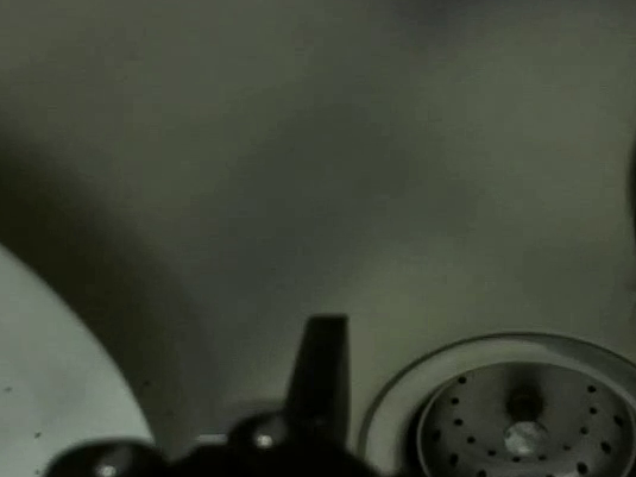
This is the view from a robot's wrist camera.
Checking point 254,85 against the drain at 527,439, the one with less depth is point 254,85.
Point 385,81 is at a depth of 233 mm.
The camera is separated from point 603,243 by 245 mm.
